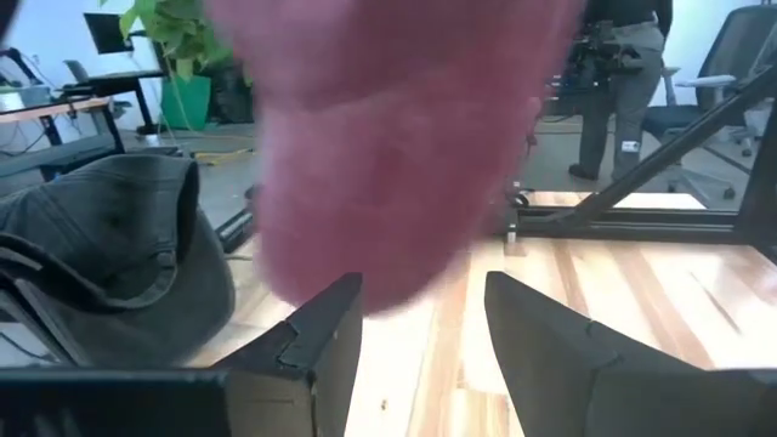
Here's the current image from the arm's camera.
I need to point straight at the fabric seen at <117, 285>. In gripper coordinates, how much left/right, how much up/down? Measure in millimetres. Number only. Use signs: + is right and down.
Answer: [-259, 119]
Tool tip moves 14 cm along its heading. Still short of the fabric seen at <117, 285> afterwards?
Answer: Yes.
